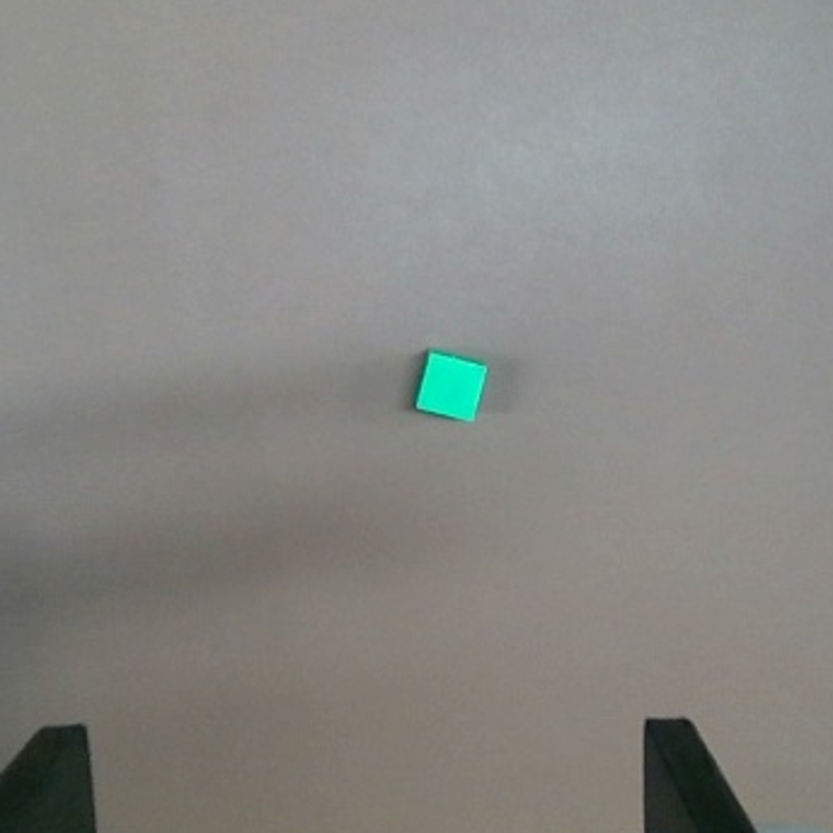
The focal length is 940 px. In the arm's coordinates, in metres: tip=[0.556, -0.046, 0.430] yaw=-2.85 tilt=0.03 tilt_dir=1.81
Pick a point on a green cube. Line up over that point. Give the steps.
Green cube: at (451, 381)
Going straight down, the gripper lands at: (409, 392)
Gap right in the picture ≈ 0.026 m
Gap up in the picture ≈ 0.011 m
Picture right, in the arm's axes = (cos(yaw), sin(yaw)) = (cos(-2.85), sin(-2.85)) = (-0.958, -0.287)
Picture up, in the arm's axes = (-sin(yaw), cos(yaw)) = (0.287, -0.958)
Move = gap right · picture right + gap up · picture up = 0.026 · (-0.958, -0.287) + 0.011 · (0.287, -0.958) = (-0.022, -0.018) m
Target = tip + move = (0.556, -0.046) + (-0.022, -0.018) = (0.534, -0.064) m
Length of the move = √((-0.022)² + (-0.018)²) = 0.028 m
Lined up before moving (within 0.02 m)? 0.028 ≥ 0.02, so no
